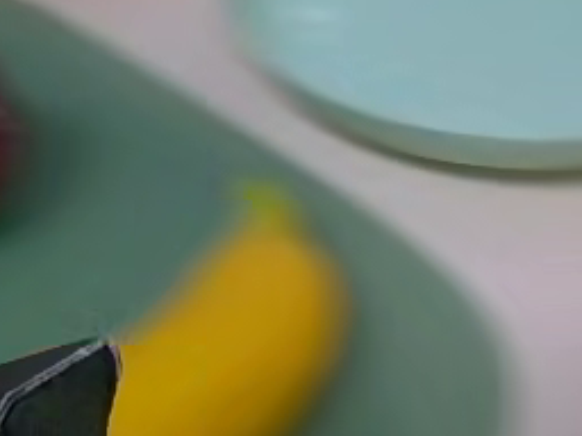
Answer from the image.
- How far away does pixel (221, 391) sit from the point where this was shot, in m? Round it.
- 0.17 meters.
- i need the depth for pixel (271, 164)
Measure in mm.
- 267 millimeters.
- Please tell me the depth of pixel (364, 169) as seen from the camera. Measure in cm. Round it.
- 27 centimeters.
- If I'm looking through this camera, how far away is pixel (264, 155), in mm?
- 270 millimeters.
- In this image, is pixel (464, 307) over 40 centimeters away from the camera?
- No.
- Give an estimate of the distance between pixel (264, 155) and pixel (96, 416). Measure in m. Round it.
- 0.18 meters.
